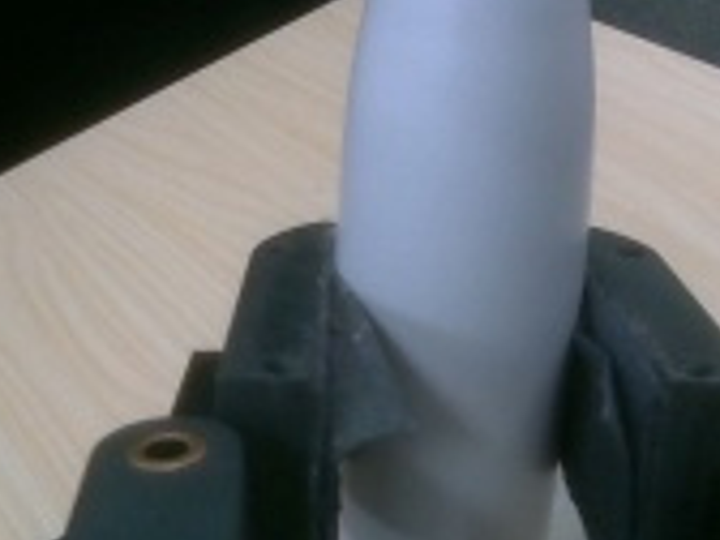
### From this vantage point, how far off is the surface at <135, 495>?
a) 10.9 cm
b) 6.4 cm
b

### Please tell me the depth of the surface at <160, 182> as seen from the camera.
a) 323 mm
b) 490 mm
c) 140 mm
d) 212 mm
b

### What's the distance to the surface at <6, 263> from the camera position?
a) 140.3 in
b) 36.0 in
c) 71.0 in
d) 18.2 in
d

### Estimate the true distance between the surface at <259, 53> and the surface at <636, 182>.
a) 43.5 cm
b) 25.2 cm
b

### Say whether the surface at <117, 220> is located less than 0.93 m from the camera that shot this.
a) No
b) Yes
b

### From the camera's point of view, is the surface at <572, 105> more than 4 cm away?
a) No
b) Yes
b

